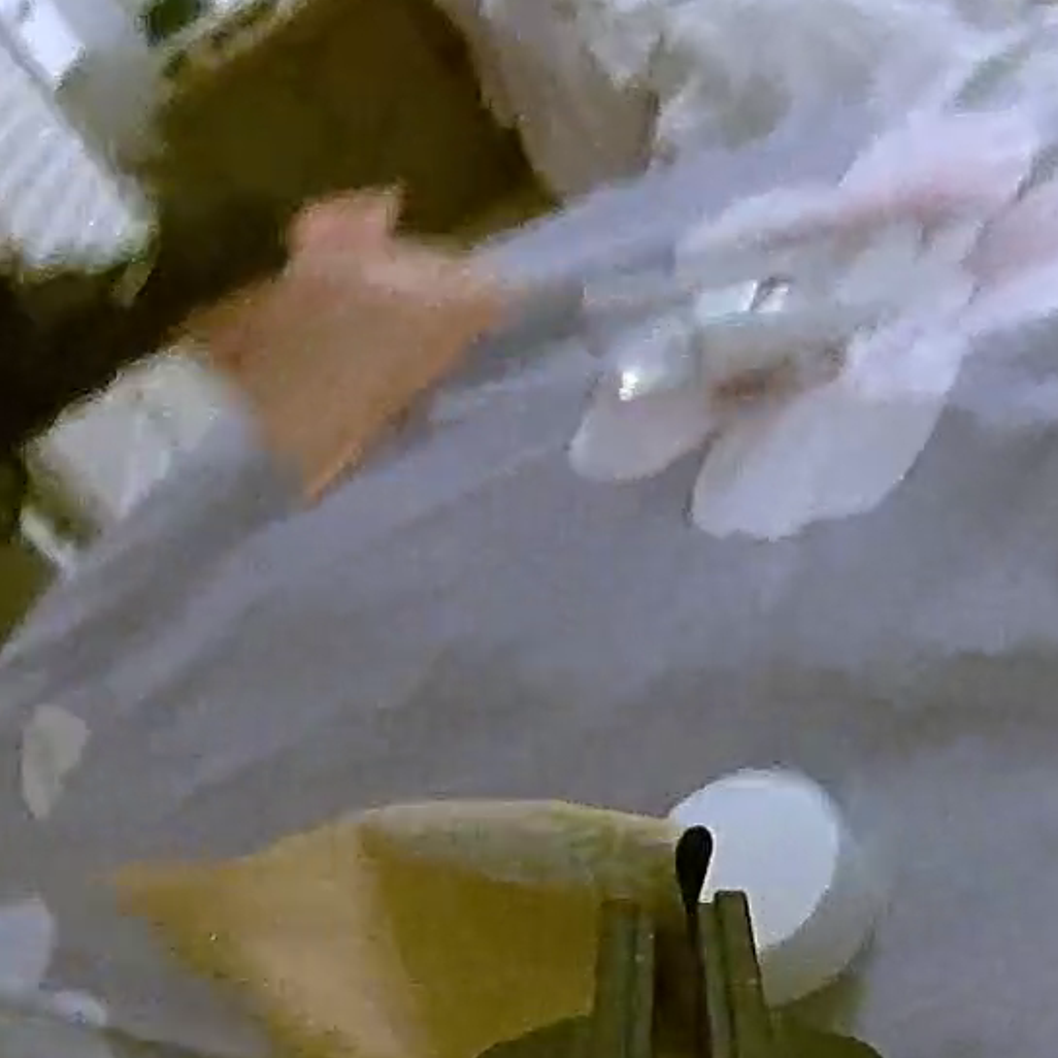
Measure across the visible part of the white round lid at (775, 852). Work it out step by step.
Real span ≈ 4.0 cm
Endpoints: (732, 774), (842, 973)
Span in the image = √((842 - 732)² + (973 - 774)²) = 227 px
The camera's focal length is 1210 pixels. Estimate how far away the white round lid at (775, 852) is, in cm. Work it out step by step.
Distance from the camera = focal length · real span / span in the image = 1210 · 4.0 / 227 = 21.3 cm
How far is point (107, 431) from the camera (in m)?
1.039
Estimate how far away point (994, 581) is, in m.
0.226
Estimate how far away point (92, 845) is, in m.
0.319
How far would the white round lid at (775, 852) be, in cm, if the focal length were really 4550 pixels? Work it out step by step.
Distance from the camera = focal length · real span / span in the image = 4550 · 4.0 / 227 = 80.2 cm
